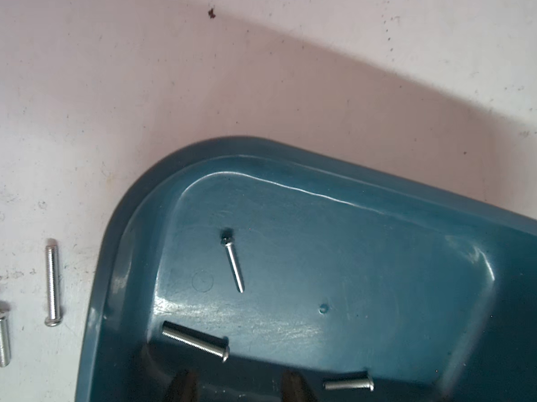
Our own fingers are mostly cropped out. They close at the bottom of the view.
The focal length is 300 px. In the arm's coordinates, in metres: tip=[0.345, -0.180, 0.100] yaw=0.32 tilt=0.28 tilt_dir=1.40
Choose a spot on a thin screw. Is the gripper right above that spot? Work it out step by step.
Thin screw: pixel (234, 265)
Spot straight below the gripper: (217, 272)
Gap right in the image ≈ 0.009 m
Gap up in the image ≈ 0.004 m
Image right, in the arm's axes = (cos(yaw), sin(yaw)) = (cos(0.32), sin(0.32)) = (0.949, 0.315)
Image up, in the arm's axes = (-sin(yaw), cos(yaw)) = (-0.315, 0.949)
Move = gap right × image right + gap up × image up = 0.009 × (0.949, 0.315) + 0.004 × (-0.315, 0.949) = (0.007, 0.007) m
New position = tip + move = (0.345, -0.180) + (0.007, 0.007) = (0.352, -0.173) m
Distance to move = √(0.007² + 0.007²) = 0.010 m
Lined up (within 0.02 m)? 0.010 < 0.02, so yes
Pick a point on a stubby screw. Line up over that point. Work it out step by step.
Stubby screw: pixel (196, 344)
Spot straight below the gripper: (217, 272)
Gap right in the image ≈ -0.014 m
Gap up in the image ≈ -0.044 m
Image right, in the arm's axes = (cos(yaw), sin(yaw)) = (cos(0.32), sin(0.32)) = (0.949, 0.315)
Image up, in the arm's axes = (-sin(yaw), cos(yaw)) = (-0.315, 0.949)
Move = gap right × image right + gap up × image up = -0.014 × (0.949, 0.315) + (-0.044) × (-0.315, 0.949) = (0.001, -0.046) m
New position = tip + move = (0.345, -0.180) + (0.001, -0.046) = (0.346, -0.226) m
Distance to move = √(0.001² + (-0.046)²) = 0.046 m
Lined up already (within 0.02 m)? 0.046 ≥ 0.02, so no
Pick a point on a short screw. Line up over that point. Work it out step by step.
Short screw: pixel (349, 384)
Spot straight below the gripper: (217, 272)
Gap right in the image ≈ 0.087 m
Gap up in the image ≈ -0.080 m
Image right, in the arm's axes = (cos(yaw), sin(yaw)) = (cos(0.32), sin(0.32)) = (0.949, 0.315)
Image up, in the arm's axes = (-sin(yaw), cos(yaw)) = (-0.315, 0.949)
Move = gap right × image right + gap up × image up = 0.087 × (0.949, 0.315) + (-0.080) × (-0.315, 0.949) = (0.108, -0.049) m
New position = tip + move = (0.345, -0.180) + (0.108, -0.049) = (0.453, -0.229) m
Distance to move = √(0.108² + (-0.049)²) = 0.119 m
Lined up already (within 0.02 m)? 0.119 ≥ 0.02, so no
